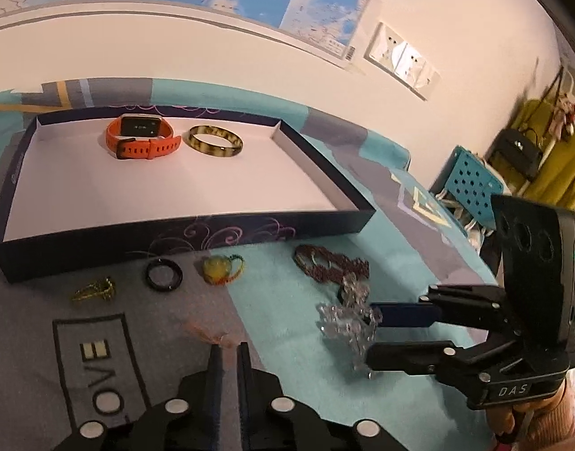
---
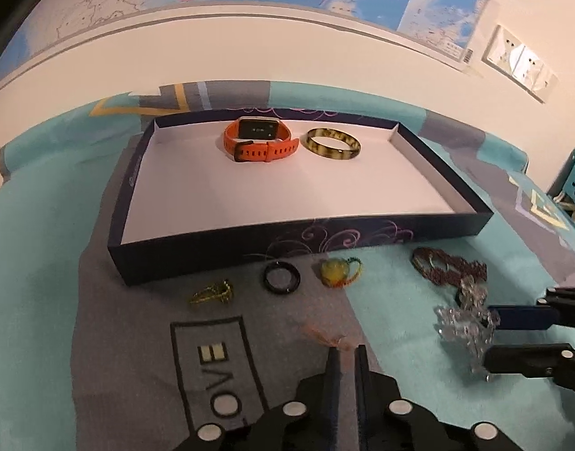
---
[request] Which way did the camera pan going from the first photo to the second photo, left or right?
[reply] left
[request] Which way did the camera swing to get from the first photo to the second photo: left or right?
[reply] left
